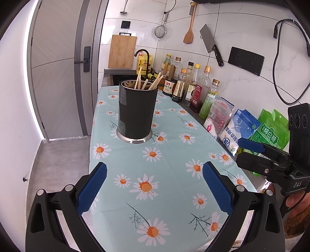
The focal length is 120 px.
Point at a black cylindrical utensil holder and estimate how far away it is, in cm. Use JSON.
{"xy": [137, 111], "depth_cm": 30.6}
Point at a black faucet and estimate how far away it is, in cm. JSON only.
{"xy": [148, 61], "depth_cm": 102.4}
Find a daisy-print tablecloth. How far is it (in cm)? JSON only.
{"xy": [170, 174], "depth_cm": 28.8}
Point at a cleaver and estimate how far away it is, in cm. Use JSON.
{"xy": [211, 44], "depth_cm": 46.5}
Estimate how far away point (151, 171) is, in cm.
28.8
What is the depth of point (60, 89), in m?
0.974
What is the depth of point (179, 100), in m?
0.684
